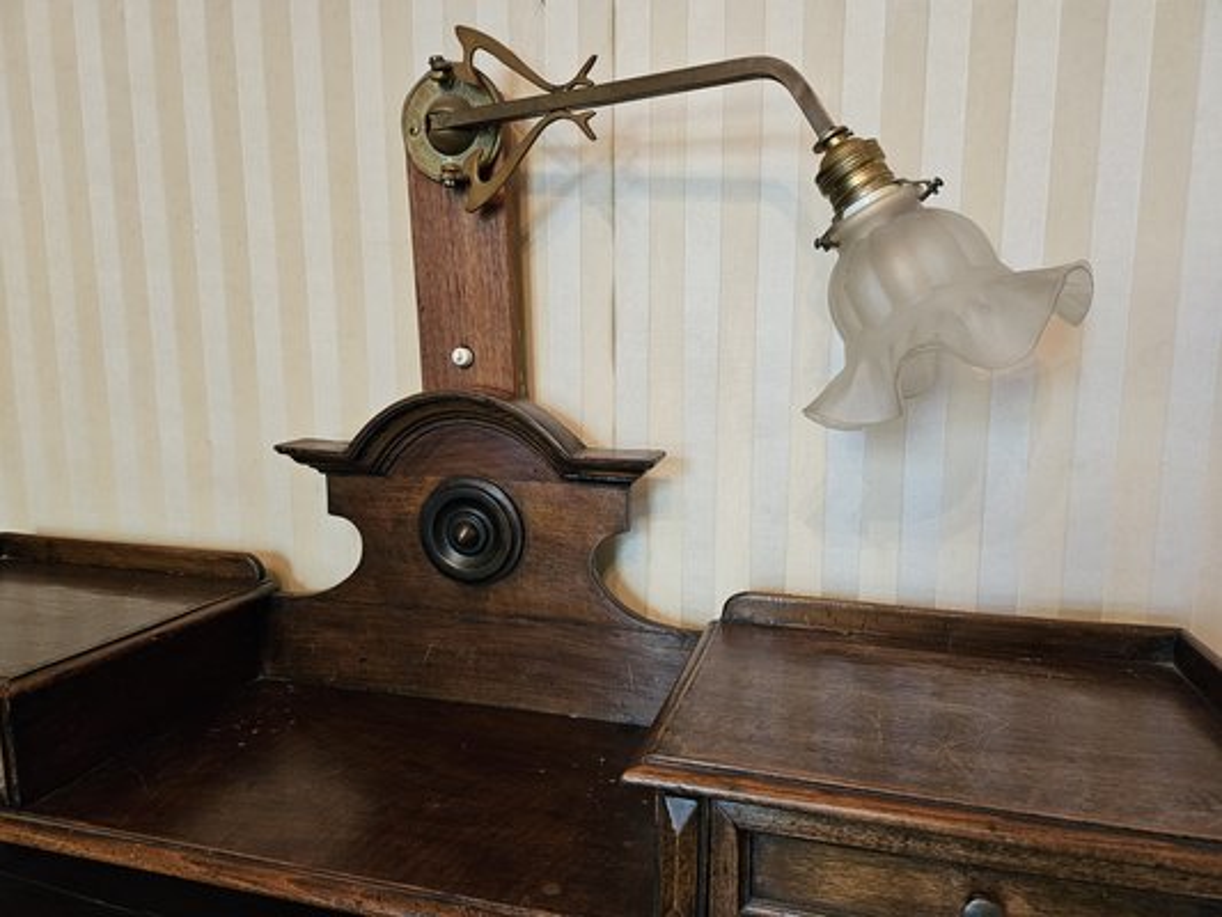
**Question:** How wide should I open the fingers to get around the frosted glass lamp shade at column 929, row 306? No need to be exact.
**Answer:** About 6 in.

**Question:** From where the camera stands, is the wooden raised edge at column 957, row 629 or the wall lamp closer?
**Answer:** The wall lamp.

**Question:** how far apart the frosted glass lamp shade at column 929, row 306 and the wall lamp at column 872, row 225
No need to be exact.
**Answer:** About 2 in.

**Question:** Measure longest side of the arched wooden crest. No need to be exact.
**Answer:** About 13 in.

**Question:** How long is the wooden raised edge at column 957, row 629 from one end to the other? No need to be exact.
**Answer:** About 12 in.

